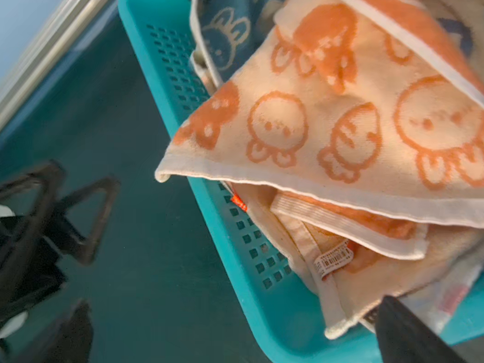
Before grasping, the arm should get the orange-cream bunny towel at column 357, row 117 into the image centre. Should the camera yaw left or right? right
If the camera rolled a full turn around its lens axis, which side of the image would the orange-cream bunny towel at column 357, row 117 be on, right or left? right
